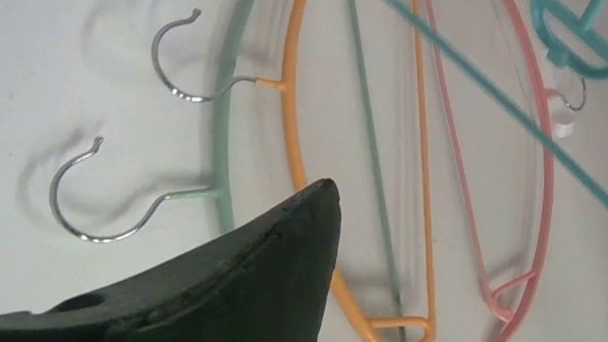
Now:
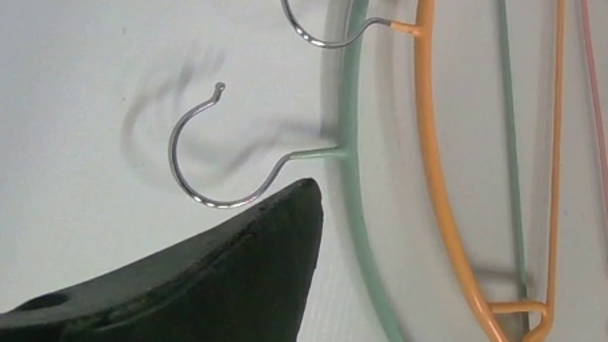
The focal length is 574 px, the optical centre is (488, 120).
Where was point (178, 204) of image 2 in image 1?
[62, 243]
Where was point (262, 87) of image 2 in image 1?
[140, 140]
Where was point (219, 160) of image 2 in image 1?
[100, 203]
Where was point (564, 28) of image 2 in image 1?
[420, 82]
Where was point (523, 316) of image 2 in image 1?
[400, 330]
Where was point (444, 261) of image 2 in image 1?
hidden
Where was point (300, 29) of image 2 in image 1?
[174, 89]
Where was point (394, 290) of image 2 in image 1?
hidden
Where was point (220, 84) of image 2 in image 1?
[99, 138]
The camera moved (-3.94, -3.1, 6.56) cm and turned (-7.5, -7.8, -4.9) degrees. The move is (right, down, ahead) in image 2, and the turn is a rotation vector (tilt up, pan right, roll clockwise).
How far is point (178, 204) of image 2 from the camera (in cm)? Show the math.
Match in image 1: (62, 243)
Lens distortion: too large to triangulate
Estimated depth ≈ 24.9 cm
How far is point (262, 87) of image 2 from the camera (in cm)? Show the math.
Match in image 1: (140, 140)
Lens distortion: small
With the camera's turn undone = (140, 140) rotated by (7.5, 7.8, 4.9) degrees = (240, 41)
Shift in y = 41 − 87 = -46 px
Pixels from centre = 41 − 120 = -79 px
Depth = (focal length × move down − pixels from centre × move ahead) ÷ shift = (574 × (-3.1) − (-79) × 6.56) ÷ (-46) = (-1779.4 − (-518.24)) ÷ (-46) = -1261.16 ÷ (-46) = 27.4 cm
